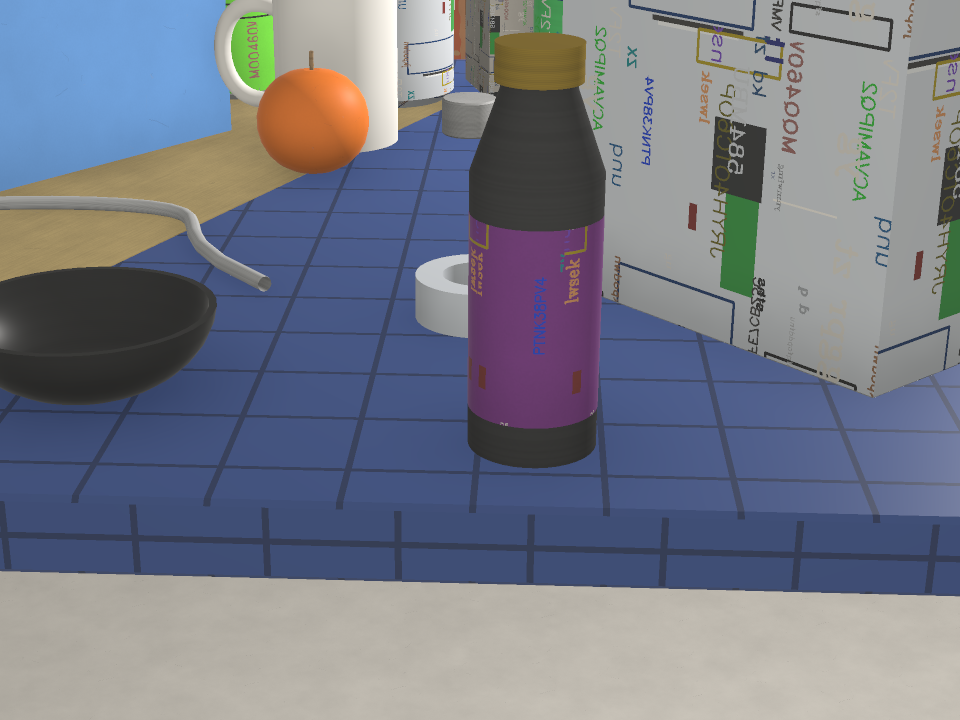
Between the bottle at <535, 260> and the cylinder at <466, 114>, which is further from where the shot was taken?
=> The cylinder.
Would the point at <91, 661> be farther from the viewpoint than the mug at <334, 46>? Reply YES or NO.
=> YES.
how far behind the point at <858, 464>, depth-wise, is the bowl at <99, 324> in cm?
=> About 9.3 centimetres.
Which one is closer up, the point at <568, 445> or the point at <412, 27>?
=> The point at <568, 445>.
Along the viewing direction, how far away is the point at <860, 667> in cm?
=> About 191.7 centimetres.
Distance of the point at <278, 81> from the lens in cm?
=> About 90.5 centimetres.
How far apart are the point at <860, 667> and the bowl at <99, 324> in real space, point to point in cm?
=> About 142.8 centimetres.
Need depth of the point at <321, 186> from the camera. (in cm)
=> About 90.4 centimetres.
